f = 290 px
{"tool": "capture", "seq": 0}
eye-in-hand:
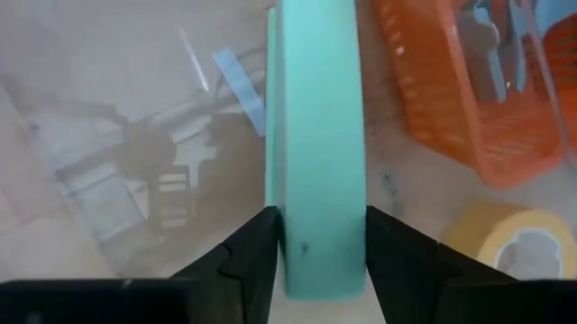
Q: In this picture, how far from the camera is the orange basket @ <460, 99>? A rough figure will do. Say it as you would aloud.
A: Four inches
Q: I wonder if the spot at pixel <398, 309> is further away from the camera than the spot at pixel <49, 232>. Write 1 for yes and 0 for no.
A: 0
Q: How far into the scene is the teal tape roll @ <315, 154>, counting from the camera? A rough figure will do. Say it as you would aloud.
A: Four inches
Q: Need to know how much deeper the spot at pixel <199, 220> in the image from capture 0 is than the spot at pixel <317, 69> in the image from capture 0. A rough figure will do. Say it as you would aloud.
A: Two inches
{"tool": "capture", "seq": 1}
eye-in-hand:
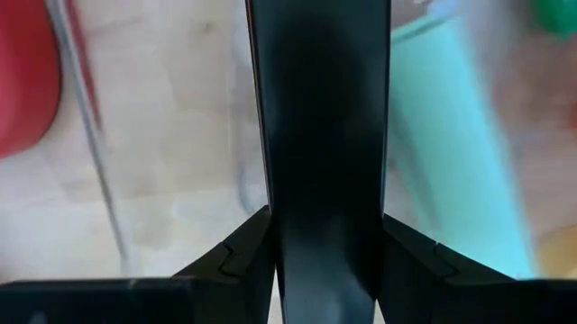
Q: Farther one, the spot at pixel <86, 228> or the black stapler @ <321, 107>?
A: The spot at pixel <86, 228>
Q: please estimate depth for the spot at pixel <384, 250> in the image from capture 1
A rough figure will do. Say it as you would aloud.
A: Three inches
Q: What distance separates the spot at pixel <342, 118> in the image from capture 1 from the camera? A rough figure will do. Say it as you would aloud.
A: Three inches
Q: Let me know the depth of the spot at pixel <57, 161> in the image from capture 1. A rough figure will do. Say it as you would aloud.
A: Seven inches
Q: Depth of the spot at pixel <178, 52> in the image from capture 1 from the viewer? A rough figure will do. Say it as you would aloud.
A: Six inches
